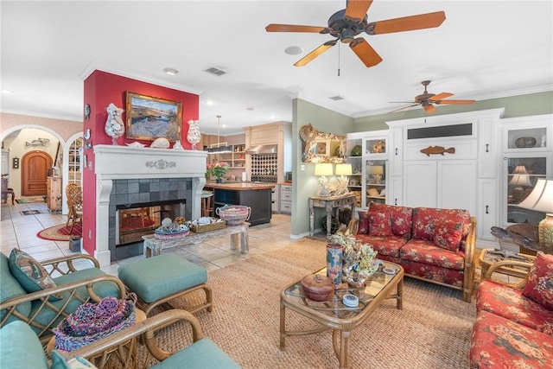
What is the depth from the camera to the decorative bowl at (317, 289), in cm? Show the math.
Edge pixels: (301, 287), (335, 287)
Physical size parallel to the image plane ≈ 23.2 cm
Apparent size = 335 − 301 = 34 px
Focal length ≈ 260 px
Depth = focal length × physical size / apparent size = 260 × 23.2 / 34 = 177.4 cm
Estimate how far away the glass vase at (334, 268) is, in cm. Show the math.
Edge pixels: (335, 243), (335, 288)
Physical size parallel to the image plane ≈ 34.2 cm
Apparent size = 288 − 243 = 45 px
Depth = focal length × physical size / apparent size = 260 × 34.2 / 45 = 197.6 cm
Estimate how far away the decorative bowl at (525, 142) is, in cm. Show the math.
Edge pixels: (514, 142), (537, 142)
Physical size parallel to the image plane ≈ 36.0 cm
Apparent size = 537 − 514 = 23 px
Depth = focal length × physical size / apparent size = 260 × 36.0 / 23 = 407.0 cm
